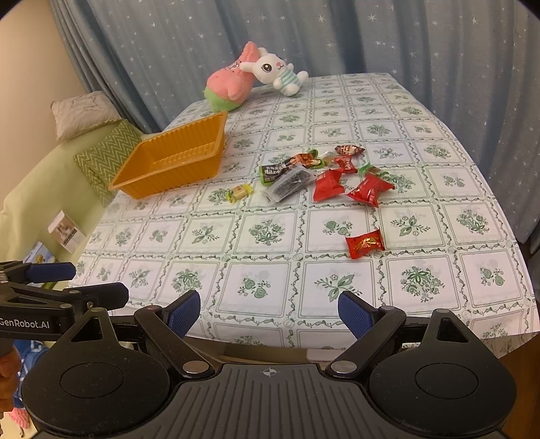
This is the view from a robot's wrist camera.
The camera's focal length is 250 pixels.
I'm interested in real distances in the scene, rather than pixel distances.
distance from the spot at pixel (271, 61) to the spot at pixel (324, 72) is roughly 28 cm
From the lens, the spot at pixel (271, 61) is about 62 cm away.
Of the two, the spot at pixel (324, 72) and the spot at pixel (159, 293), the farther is the spot at pixel (324, 72).
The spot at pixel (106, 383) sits 4 cm from the camera.
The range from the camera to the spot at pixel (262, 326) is 27 cm.
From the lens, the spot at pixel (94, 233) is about 49 cm away.
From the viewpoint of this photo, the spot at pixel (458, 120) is 71 cm away.
